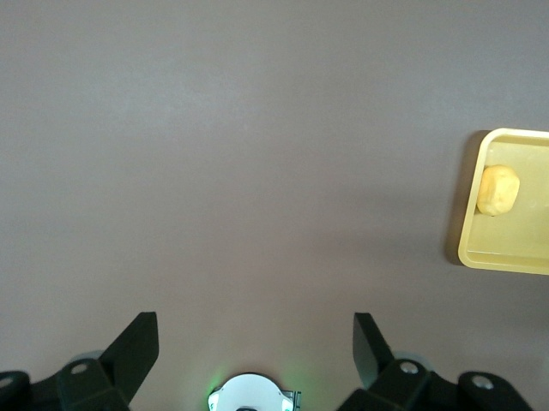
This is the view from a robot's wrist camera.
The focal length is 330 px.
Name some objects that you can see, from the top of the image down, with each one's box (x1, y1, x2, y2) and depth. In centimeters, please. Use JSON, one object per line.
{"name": "yellow plastic tray", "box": [458, 128, 549, 275], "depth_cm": 62.7}
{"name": "yellow potato", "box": [477, 165, 520, 216], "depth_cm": 57.4}

